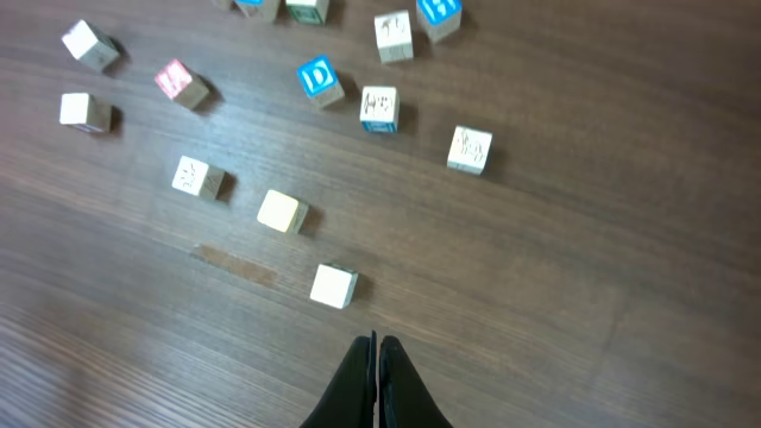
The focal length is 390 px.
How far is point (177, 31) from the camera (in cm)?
40.5
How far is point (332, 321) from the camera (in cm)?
35.2
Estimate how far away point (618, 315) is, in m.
0.318
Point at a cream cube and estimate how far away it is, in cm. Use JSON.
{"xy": [392, 24], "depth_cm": 34.1}
